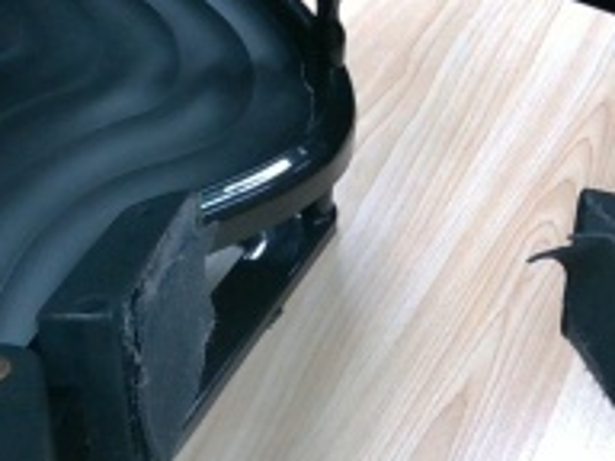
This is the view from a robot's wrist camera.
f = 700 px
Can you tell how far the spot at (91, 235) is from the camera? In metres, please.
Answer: Looks like 0.231 metres.
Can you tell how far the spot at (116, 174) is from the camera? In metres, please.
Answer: Looks like 0.244 metres.
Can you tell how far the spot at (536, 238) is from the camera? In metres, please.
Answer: Looks like 0.368 metres.
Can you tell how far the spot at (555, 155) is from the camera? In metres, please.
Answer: Looks like 0.406 metres.
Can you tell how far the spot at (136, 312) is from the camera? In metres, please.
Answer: Looks like 0.080 metres.
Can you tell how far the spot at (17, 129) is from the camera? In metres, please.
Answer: Looks like 0.237 metres.
